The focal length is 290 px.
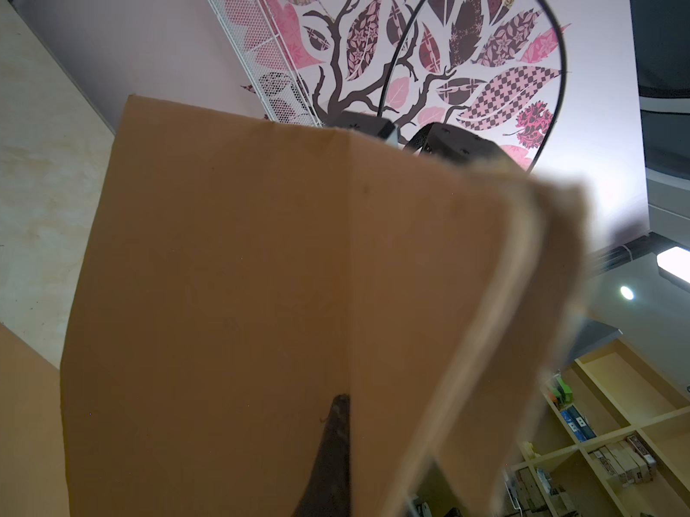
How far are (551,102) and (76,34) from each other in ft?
2.979

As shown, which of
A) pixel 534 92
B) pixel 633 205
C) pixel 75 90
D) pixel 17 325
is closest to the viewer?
pixel 17 325

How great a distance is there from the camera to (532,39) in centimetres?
52.1

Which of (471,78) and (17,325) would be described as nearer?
(17,325)

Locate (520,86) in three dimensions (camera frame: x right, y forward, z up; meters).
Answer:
(0.347, 0.555, 0.319)

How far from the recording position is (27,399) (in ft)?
0.974

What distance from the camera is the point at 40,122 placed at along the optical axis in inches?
16.48

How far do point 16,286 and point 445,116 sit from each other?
2.267ft

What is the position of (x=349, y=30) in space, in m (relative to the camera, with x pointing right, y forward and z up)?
(0.008, 0.520, 0.394)

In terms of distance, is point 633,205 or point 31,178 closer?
point 31,178

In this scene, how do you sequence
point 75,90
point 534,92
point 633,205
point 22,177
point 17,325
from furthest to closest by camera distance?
point 633,205 > point 534,92 > point 75,90 > point 22,177 > point 17,325

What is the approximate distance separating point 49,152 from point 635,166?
1.078m

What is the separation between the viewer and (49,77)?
46.2 centimetres

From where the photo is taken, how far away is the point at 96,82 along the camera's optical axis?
551mm

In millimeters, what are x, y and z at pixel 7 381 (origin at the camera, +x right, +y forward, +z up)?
(-326, 289, -111)

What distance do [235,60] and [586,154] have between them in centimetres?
74.4

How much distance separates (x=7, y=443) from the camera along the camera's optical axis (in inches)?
10.82

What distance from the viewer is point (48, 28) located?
513 millimetres

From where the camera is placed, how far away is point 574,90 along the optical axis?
1.822ft

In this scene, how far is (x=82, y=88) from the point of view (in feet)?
1.819

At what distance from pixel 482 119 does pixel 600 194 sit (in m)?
0.332

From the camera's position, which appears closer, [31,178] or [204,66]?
[31,178]

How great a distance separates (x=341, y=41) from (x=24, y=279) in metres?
0.571
